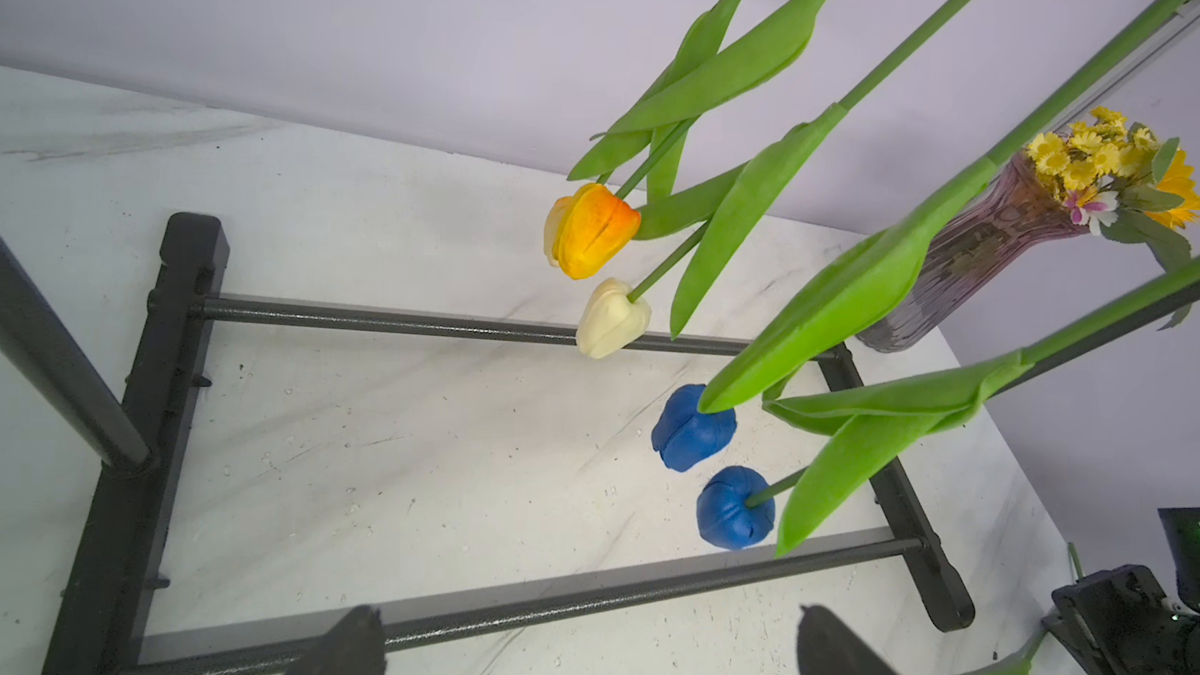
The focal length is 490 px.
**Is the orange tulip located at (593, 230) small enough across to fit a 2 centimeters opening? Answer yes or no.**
no

